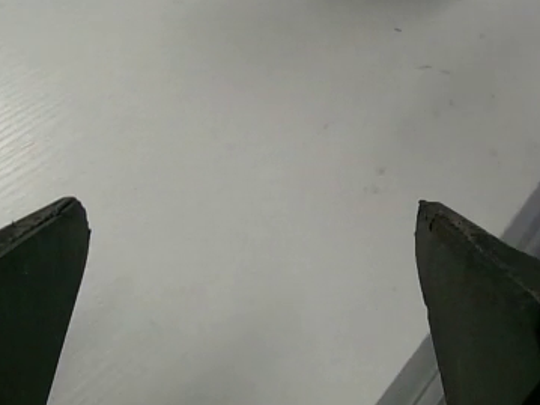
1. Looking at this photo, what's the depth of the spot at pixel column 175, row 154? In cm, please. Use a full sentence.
In camera coordinates, the spot at pixel column 175, row 154 has a depth of 34.0 cm.
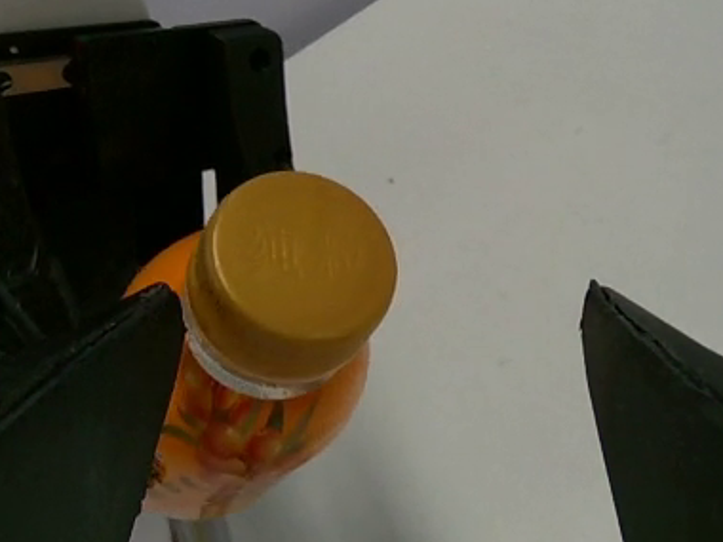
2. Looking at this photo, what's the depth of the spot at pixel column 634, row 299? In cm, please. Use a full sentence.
In camera coordinates, the spot at pixel column 634, row 299 has a depth of 44.3 cm.
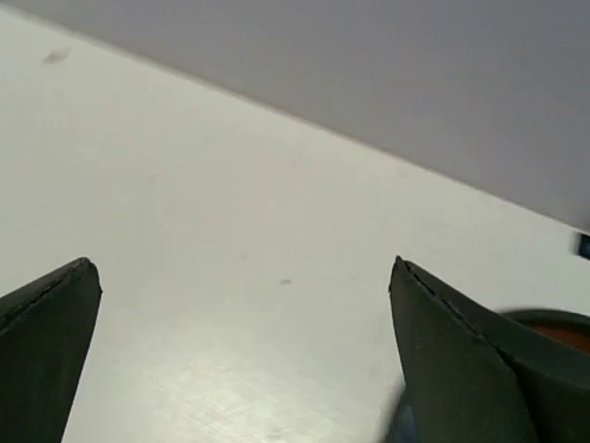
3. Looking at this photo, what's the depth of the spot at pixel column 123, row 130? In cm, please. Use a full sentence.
In camera coordinates, the spot at pixel column 123, row 130 has a depth of 67.9 cm.
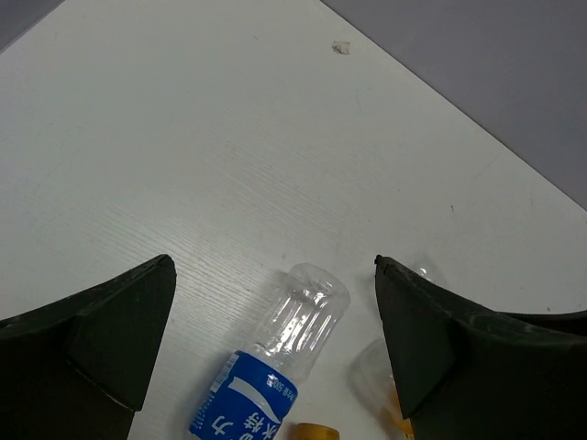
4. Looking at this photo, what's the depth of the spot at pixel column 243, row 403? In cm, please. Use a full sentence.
In camera coordinates, the spot at pixel column 243, row 403 has a depth of 26.4 cm.
